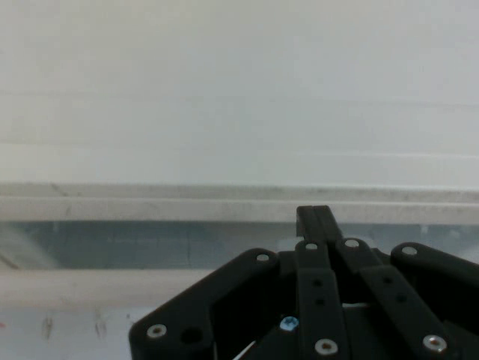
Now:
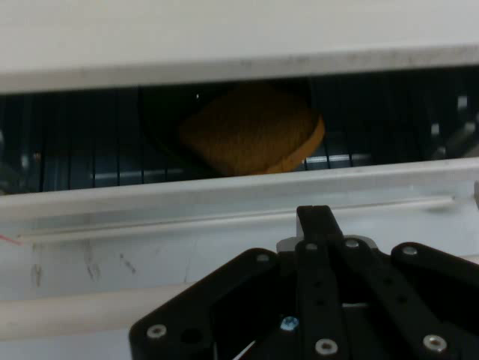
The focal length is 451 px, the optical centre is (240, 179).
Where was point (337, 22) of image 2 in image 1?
[350, 166]
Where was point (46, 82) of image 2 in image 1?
[118, 195]
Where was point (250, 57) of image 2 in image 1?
[280, 189]
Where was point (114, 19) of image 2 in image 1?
[176, 148]
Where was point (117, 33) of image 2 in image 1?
[178, 160]
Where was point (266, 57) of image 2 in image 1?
[293, 190]
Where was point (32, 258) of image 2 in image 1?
[46, 312]
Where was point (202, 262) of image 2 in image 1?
hidden
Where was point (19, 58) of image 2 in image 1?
[100, 175]
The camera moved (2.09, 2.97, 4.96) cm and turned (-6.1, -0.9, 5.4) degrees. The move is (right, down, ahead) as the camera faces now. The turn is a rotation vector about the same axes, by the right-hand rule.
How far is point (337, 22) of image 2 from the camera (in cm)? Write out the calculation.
Same point in image 1: (350, 166)
Lens distortion: small
Without the rotation = (350, 166) rotated by (6.1, 0.9, -5.4) degrees = (355, 107)
Shift in y = 107 - 22 = 85 px
Pixels from centre = 107 - 179 = -72 px
Depth = (focal length * move down - pixels from centre * move ahead) / shift = (451 * 2.97 - (-72) * 4.96) / 85 = (1339.47 - (-357.12)) / 85 = 1696.59 / 85 = 20.0 cm
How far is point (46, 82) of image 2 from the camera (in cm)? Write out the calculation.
Same point in image 1: (118, 195)
Lens distortion: small
Without the rotation = (118, 195) rotated by (6.1, 0.9, -5.4) degrees = (125, 158)
Shift in x = 125 - 46 = 79 px
Pixels from centre = 125 - 240 = -115 px
Depth = (focal length * move right - pixels from centre * move ahead) / shift = (451 * 2.09 - (-115) * 4.96) / 79 = (942.59 - (-570.4)) / 79 = 1512.99 / 79 = 19.2 cm
